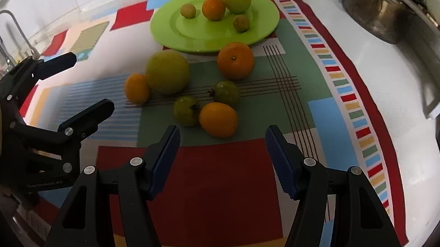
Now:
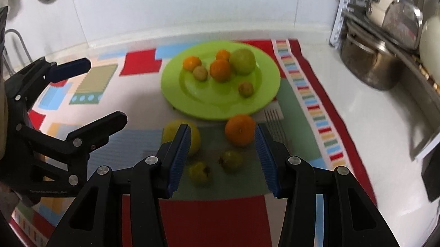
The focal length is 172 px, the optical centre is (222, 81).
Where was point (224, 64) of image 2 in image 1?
[217, 3]
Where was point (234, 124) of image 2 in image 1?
[226, 51]
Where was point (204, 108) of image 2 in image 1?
[195, 43]
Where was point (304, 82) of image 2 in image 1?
[306, 23]
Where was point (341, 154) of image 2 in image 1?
[354, 96]
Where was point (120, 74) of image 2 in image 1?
[111, 29]
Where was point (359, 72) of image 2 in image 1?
[364, 20]
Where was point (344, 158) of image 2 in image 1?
[357, 100]
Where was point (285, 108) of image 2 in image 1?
[287, 45]
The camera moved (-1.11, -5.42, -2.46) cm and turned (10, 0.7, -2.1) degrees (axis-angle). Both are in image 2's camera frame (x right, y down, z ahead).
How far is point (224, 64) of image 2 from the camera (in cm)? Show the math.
Same point in image 1: (217, 3)
Lens distortion: too large to triangulate
Depth ≈ 29.9 cm
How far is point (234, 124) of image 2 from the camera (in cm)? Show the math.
Same point in image 1: (226, 51)
Lens distortion: small
With the camera's turn undone = (226, 51) rotated by (-10, -0.7, 2.1) degrees = (224, 81)
Disparity in y = 81 - 124 = -43 px
Pixels from centre = 81 - 81 = 0 px
Depth = (focal length · move down - pixels from centre · move ahead) / disparity = (172 · (-5.42) - 0 · (-2.46)) / (-43) = (-932.24 - 0) / (-43) = -932.24 / (-43) = 21.7 cm
